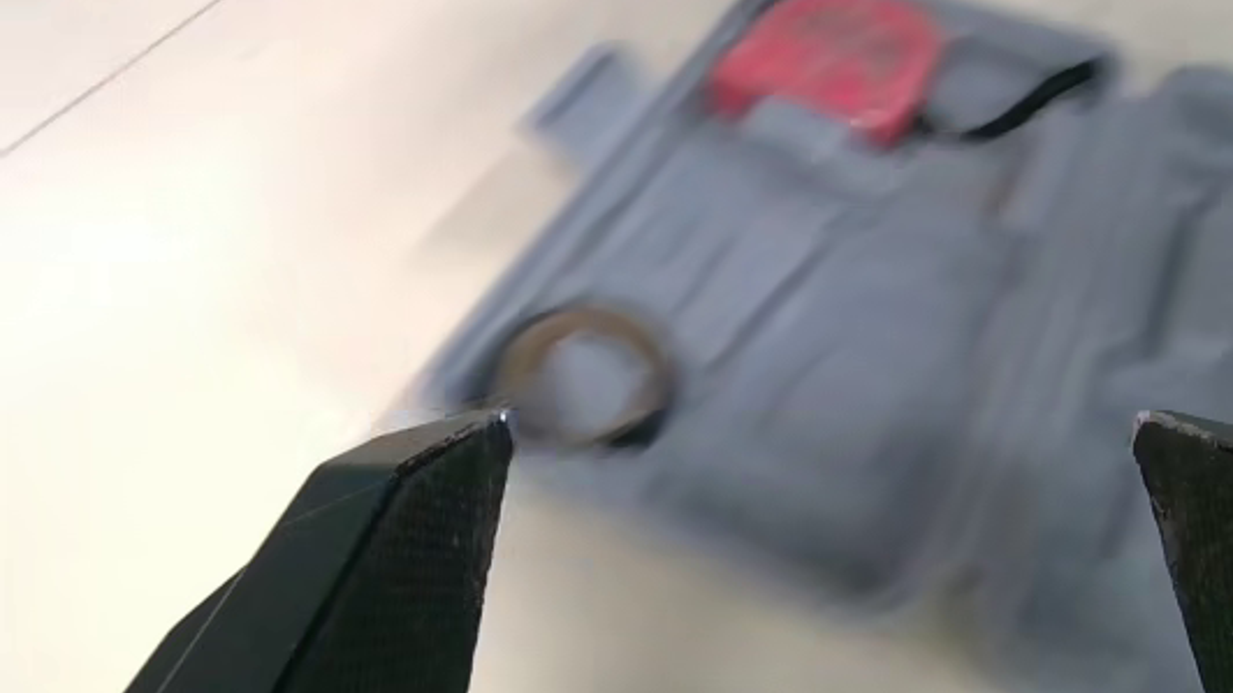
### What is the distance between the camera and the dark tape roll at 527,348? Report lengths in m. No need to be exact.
0.22 m

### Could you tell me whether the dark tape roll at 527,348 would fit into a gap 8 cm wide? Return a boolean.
true

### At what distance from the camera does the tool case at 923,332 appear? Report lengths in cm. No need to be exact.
22 cm

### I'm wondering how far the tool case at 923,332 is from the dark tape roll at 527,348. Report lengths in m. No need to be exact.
0.10 m

